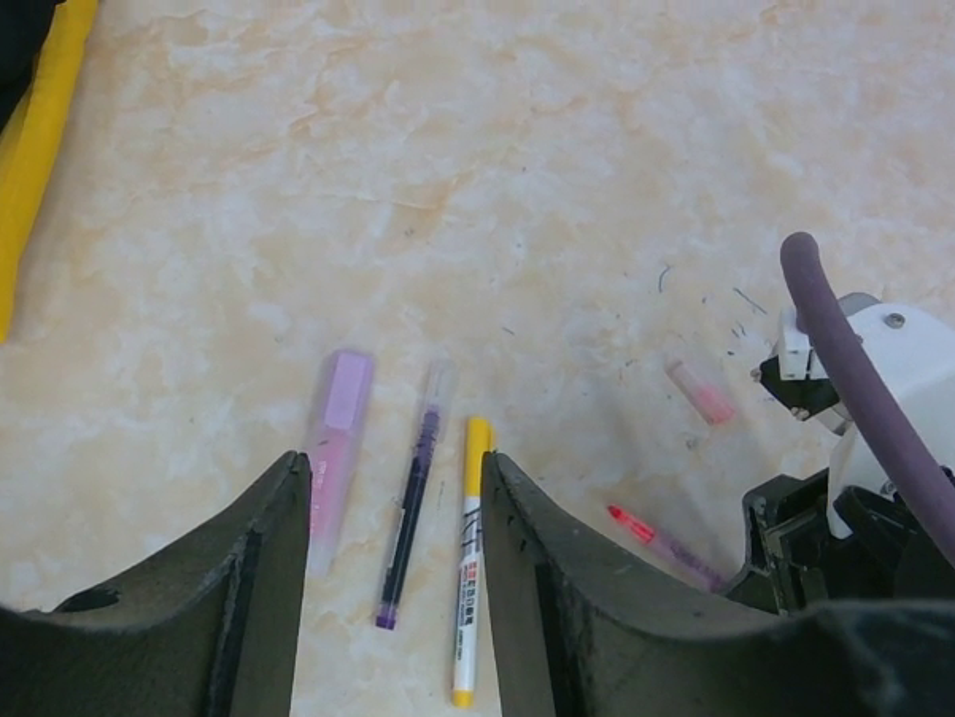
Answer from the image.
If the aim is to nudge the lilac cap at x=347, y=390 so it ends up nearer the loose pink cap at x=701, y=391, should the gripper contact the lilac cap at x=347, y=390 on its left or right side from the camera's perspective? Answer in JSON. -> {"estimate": "left"}
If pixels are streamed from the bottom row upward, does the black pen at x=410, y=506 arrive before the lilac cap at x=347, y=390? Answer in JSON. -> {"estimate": "yes"}
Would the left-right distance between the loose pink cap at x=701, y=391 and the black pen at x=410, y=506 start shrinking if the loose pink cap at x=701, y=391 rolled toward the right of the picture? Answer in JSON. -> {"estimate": "no"}
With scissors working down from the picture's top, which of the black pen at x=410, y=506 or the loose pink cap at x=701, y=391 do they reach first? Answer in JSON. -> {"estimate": "the loose pink cap"}
